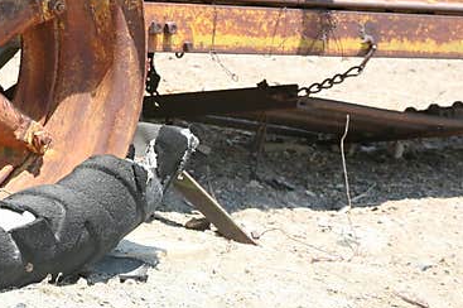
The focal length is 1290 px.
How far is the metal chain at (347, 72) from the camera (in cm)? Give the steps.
Edge pixels: (299, 97), (376, 43)
True size ≈ 32.2 cm
Size in the image = sqrt((376 - 299)^2 + (97 - 43)^2) = 94 px
Depth = focal length * true size / size in the image = 1290 * 32.2 / 94 = 441.9 cm
